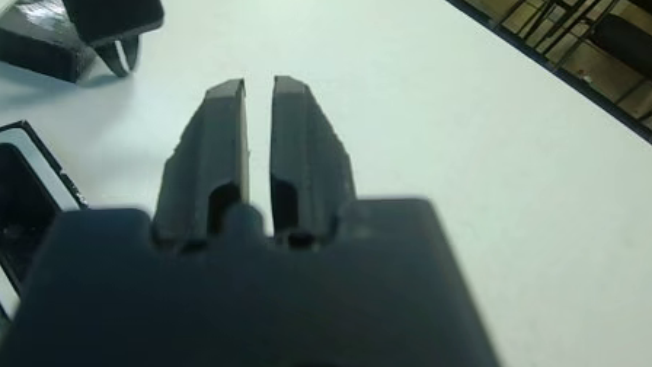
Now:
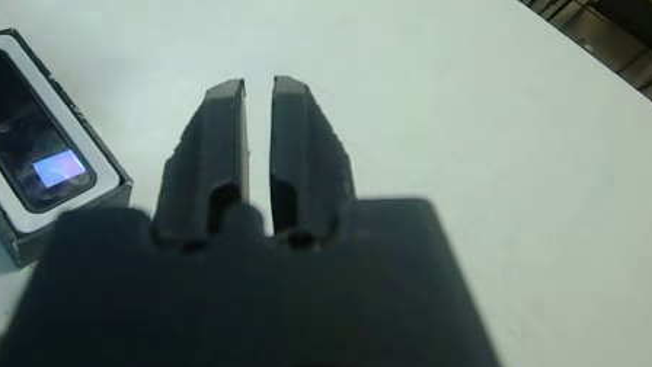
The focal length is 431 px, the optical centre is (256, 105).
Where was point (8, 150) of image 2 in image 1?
[18, 259]
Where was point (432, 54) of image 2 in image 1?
[440, 114]
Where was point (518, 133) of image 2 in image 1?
[533, 195]
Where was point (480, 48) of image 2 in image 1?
[487, 104]
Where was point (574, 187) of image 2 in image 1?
[593, 252]
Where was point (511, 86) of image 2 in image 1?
[521, 144]
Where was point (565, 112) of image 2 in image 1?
[577, 169]
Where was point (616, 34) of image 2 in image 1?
[613, 64]
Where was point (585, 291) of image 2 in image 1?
out of view
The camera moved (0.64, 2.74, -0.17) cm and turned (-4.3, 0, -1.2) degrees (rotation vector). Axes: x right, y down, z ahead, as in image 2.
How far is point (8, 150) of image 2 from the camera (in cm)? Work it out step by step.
In image 1: (18, 259)
Lens distortion: small
Corrected for the turn = (18, 259) rotated by (4.3, 0, 1.2) degrees = (21, 219)
Disparity in y = 219 - 150 = 69 px
Pixels from centre = 219 - 105 = 114 px
Depth = (focal length * move down - pixels from centre * move ahead) / disparity = (431 * 2.74 - 114 * (-0.17)) / 69 = (1180.94 - (-19.38)) / 69 = 1200.32 / 69 = 17.4 cm
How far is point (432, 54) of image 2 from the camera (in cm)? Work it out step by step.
In image 1: (440, 114)
Lens distortion: small
Corrected for the turn = (440, 114) rotated by (4.3, 0, 1.2) degrees = (440, 85)
Disparity in y = 85 - 54 = 31 px
Pixels from centre = 85 - 105 = -20 px
Depth = (focal length * move down - pixels from centre * move ahead) / disparity = (431 * 2.74 - (-20) * (-0.17)) / 31 = (1180.94 - 3.4) / 31 = 1177.54 / 31 = 38.0 cm
